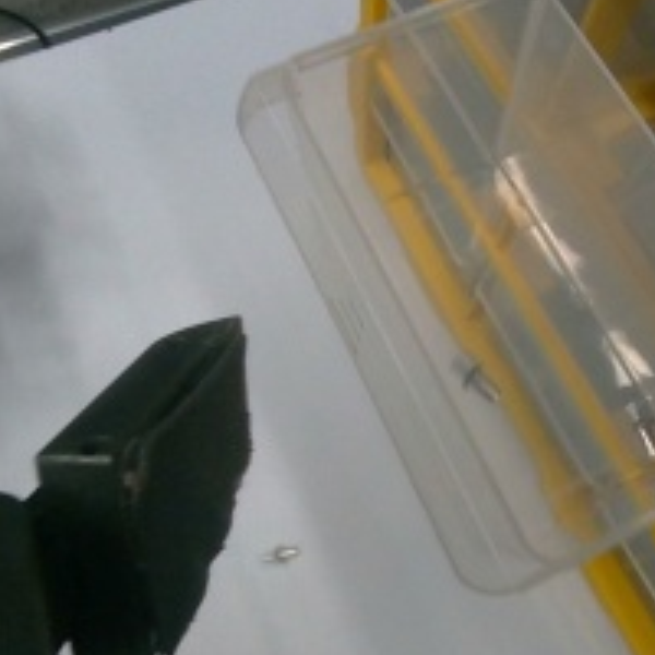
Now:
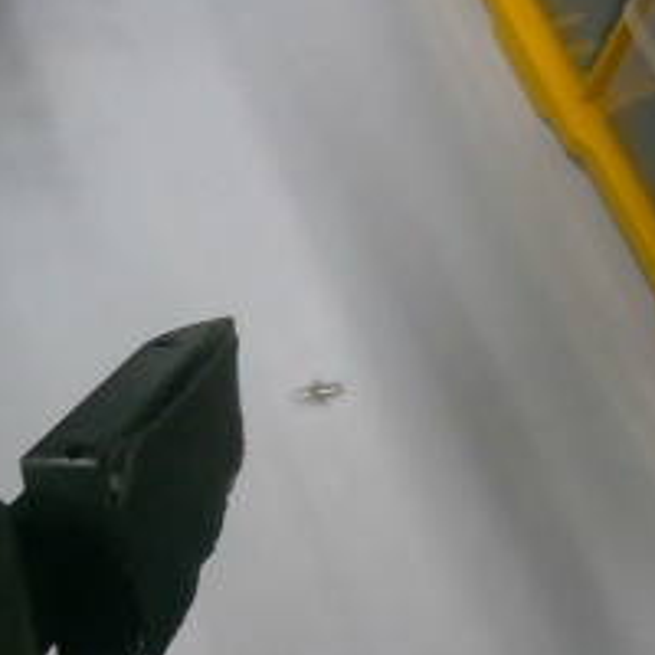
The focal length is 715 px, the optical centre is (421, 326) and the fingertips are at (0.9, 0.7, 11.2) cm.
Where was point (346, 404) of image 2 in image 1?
[301, 562]
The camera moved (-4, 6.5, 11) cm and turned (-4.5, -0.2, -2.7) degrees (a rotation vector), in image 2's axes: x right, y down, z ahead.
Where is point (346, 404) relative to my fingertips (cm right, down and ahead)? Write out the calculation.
Same point in image 1: (301, 562)
Lens distortion: small
With the camera's turn undone = (301, 562) rotated by (4.5, 0.2, 2.7) degrees = (297, 495)
Shift in y = 495 − 404 = 91 px
Pixels from centre = 495 − 326 = 169 px
Depth = (focal length × move down − pixels from centre × move ahead) ÷ shift = (715 × 6.5 − 169 × 11) ÷ 91 = (4647.5 − 1859) ÷ 91 = 2788.5 ÷ 91 = 30.6 cm
Right of the camera = (x − centre x) × depth ÷ focal length = (346 − 421) × 30.6 ÷ 715 = -3.2 cm
Down from the camera = (y − centre y) × depth ÷ focal length = (404 − 326) × 30.6 ÷ 715 = 3.3 cm
Offset = (right, down, depth) − fingertips = (-3.2, 3.3, 30.6) − (0.9, 0.7, 11.2) = (-4.1, 2.6, 19.4) cm
Is that point where the fingertips would close? no
